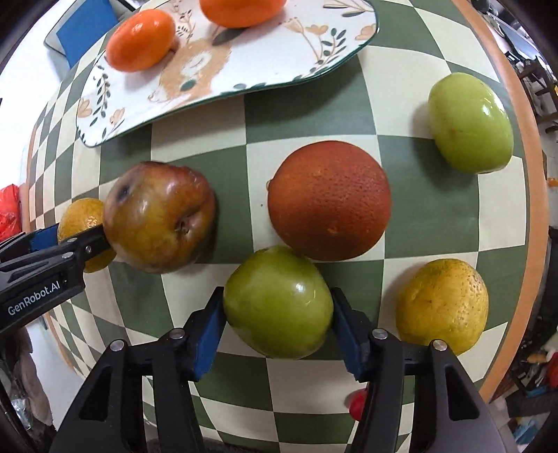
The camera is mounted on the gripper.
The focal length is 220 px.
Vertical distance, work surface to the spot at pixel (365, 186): 4.5 cm
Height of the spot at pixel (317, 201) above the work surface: 4.8 cm
